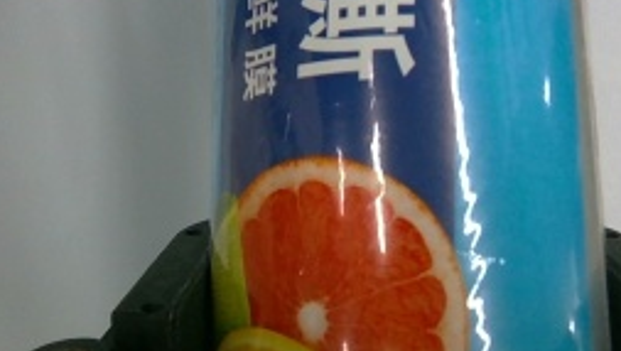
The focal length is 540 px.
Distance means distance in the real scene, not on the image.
[INFO] point-to-point distance point [50, 305]–point [607, 173]: 280 mm
[INFO] larger camera distance point [573, 327] or point [155, 18]: point [155, 18]
[INFO] point [42, 276] depth (from camera): 200 mm
[INFO] shallower of point [325, 116] and point [50, 305]: point [325, 116]
[INFO] point [607, 173] depth from viewpoint: 287 mm
[INFO] sensor-to-point [276, 222] distance: 71 mm
[INFO] point [325, 116]–point [155, 18] distance: 172 mm
[INFO] point [573, 327]–point [276, 222] distance: 41 mm
